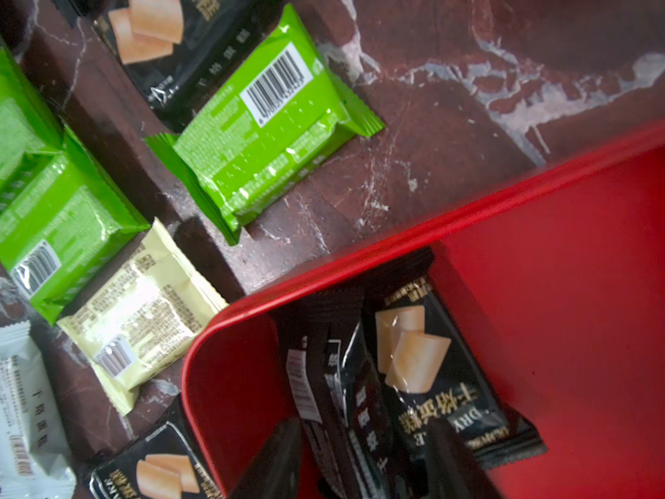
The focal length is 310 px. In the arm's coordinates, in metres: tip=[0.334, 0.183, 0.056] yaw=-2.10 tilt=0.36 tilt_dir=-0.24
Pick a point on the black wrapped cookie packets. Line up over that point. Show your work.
Black wrapped cookie packets: pixel (342, 366)
Where the gripper would land: (367, 408)
Offset right in the picture ≈ -0.008 m
Offset up in the picture ≈ 0.015 m
Picture right, in the arm's axes = (cos(yaw), sin(yaw)) = (cos(-2.10), sin(-2.10)) = (-0.505, -0.863)
Picture up, in the arm's axes = (-sin(yaw), cos(yaw)) = (0.863, -0.505)
Move = offset right × picture right + offset up × picture up = -0.008 × (-0.505, -0.863) + 0.015 × (0.863, -0.505) = (0.017, -0.001) m
Target = tip + move = (0.334, 0.183) + (0.017, -0.001) = (0.351, 0.182) m
Length of the move = √(0.017² + (-0.001)²) = 0.017 m
Lined up already (within 0.02 m)? 0.017 < 0.02, so yes
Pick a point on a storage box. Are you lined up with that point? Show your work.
Storage box: pixel (622, 270)
Where the gripper would land: (367, 408)
Offset right in the picture ≈ 0.093 m
Offset up in the picture ≈ 0.043 m
Picture right, in the arm's axes = (cos(yaw), sin(yaw)) = (cos(-2.10), sin(-2.10)) = (-0.505, -0.863)
Picture up, in the arm's axes = (-sin(yaw), cos(yaw)) = (0.863, -0.505)
Move = offset right × picture right + offset up × picture up = 0.093 × (-0.505, -0.863) + 0.043 × (0.863, -0.505) = (-0.010, -0.102) m
Target = tip + move = (0.334, 0.183) + (-0.010, -0.102) = (0.324, 0.081) m
Length of the move = √((-0.010)² + (-0.102)²) = 0.102 m
Lined up (within 0.02 m)? 0.102 ≥ 0.02, so no
